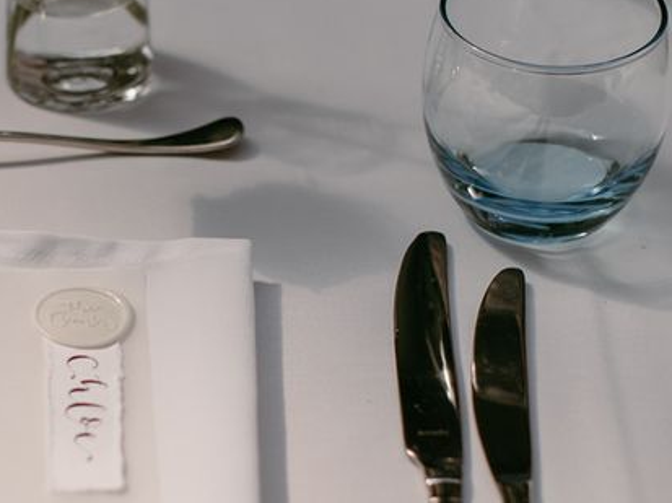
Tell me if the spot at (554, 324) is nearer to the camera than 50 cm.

No

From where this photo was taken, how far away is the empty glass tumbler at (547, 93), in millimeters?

896 mm

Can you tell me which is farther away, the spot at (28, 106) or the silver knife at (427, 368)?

The spot at (28, 106)

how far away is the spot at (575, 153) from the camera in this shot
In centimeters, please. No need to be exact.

92 cm

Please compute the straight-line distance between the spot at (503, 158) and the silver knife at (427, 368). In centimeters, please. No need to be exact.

9 cm

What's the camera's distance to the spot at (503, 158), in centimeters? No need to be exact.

93 cm

